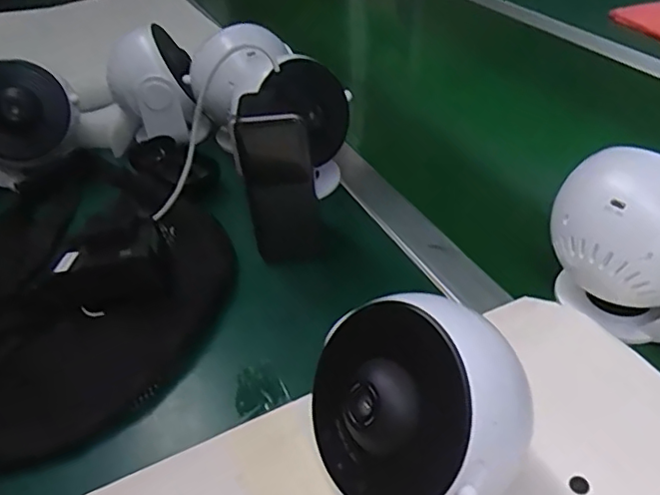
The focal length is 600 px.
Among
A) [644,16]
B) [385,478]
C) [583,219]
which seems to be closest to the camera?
[385,478]

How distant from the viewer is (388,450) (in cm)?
27.0

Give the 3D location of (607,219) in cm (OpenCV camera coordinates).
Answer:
(17.0, -1.7, 36.5)

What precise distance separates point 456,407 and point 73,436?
0.262 meters

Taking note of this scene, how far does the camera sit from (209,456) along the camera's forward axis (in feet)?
1.193

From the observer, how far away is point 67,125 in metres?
0.645

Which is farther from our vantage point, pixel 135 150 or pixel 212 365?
pixel 135 150

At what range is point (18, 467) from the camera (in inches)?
14.51

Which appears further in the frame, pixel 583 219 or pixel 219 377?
pixel 219 377

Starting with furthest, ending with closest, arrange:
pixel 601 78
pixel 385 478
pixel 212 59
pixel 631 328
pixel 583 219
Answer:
pixel 601 78, pixel 212 59, pixel 631 328, pixel 583 219, pixel 385 478

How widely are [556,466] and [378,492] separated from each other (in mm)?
126

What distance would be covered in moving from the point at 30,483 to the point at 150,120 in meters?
0.387

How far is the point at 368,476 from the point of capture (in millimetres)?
276

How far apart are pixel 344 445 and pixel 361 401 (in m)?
0.027

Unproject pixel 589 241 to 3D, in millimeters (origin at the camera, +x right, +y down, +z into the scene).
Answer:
(164, -4, 377)

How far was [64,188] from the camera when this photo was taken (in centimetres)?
60.9

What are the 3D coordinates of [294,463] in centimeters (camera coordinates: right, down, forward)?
(-2.1, 12.8, 35.3)

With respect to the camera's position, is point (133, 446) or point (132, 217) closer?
point (133, 446)

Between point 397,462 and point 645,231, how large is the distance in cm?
20.9

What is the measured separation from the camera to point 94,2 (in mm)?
1276

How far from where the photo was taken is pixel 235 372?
0.430m

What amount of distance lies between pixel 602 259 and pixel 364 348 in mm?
177

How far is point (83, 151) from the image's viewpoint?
64.6 cm
